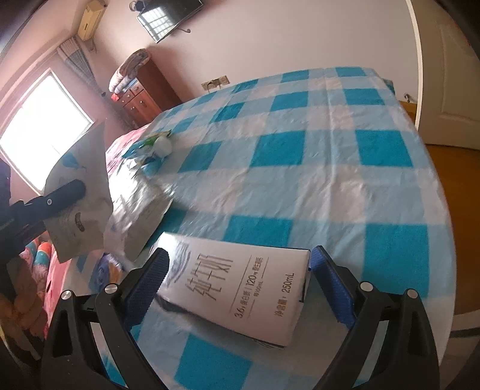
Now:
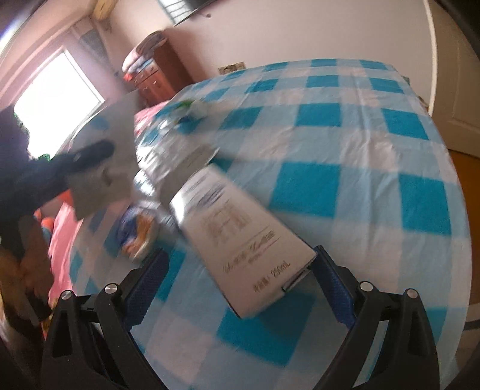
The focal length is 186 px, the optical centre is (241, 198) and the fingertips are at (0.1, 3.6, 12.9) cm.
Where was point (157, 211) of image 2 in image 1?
[123, 263]
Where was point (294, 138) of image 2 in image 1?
[247, 183]
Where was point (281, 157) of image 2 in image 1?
[231, 208]
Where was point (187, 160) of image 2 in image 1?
[145, 211]
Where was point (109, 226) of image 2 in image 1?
[92, 267]
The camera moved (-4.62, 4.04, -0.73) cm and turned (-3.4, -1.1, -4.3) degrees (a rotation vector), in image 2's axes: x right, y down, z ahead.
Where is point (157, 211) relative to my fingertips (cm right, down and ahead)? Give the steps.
Match in image 1: (123, 263)
Lens distortion: too large to triangulate
Depth by eye ≈ 20.8 cm
Right of the camera ≈ -10.3 cm
Down from the camera ≈ 1.6 cm
From the fingertips = (right, down, depth) - fingertips = (-10.3, 1.6, 20.8) - (0.1, 3.6, 12.9) = (-10.4, -2.0, 7.9) cm
Between the fingers? no
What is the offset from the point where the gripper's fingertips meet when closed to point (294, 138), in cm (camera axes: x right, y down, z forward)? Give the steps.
Match in image 1: (247, 183)
Lens distortion: too large to triangulate
Depth by eye ≈ 18.6 cm
Right of the camera ≈ 5.6 cm
Down from the camera ≈ -6.4 cm
From the fingertips = (right, down, depth) - fingertips = (5.6, -6.4, 18.6) - (0.1, 3.6, 12.9) = (5.5, -10.0, 5.7) cm
Between the fingers? no
